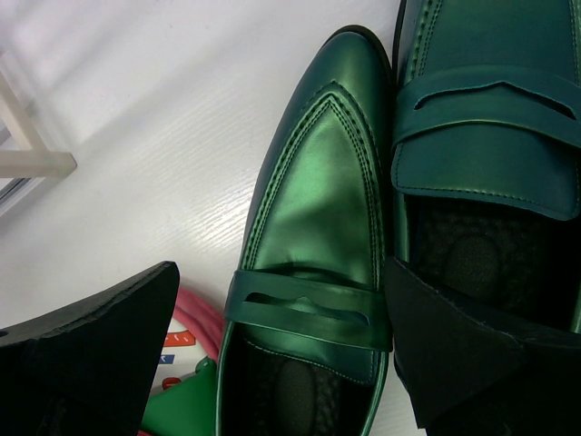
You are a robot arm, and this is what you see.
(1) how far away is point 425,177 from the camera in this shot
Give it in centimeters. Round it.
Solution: That's 14 centimeters.
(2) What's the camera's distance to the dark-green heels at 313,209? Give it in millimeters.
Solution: Approximately 197 millimeters.
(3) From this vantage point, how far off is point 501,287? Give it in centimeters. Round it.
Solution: It's roughly 19 centimeters from the lens.
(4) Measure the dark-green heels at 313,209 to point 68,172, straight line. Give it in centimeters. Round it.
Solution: I get 22 centimeters.
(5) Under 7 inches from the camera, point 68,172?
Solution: No.
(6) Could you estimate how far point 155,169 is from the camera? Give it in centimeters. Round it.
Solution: Approximately 28 centimeters.
